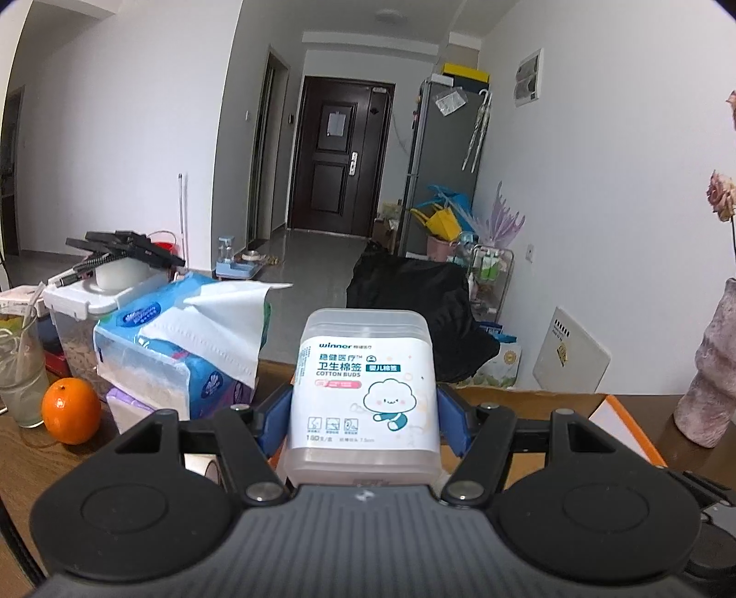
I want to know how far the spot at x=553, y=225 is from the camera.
About 139.2cm from the camera.
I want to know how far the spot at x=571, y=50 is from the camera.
About 109.3cm from the camera.
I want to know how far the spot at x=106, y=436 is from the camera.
About 24.0cm from the camera.
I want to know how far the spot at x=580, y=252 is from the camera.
About 116.1cm from the camera.
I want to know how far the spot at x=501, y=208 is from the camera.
About 203.7cm from the camera.
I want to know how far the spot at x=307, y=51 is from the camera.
About 353.0cm from the camera.
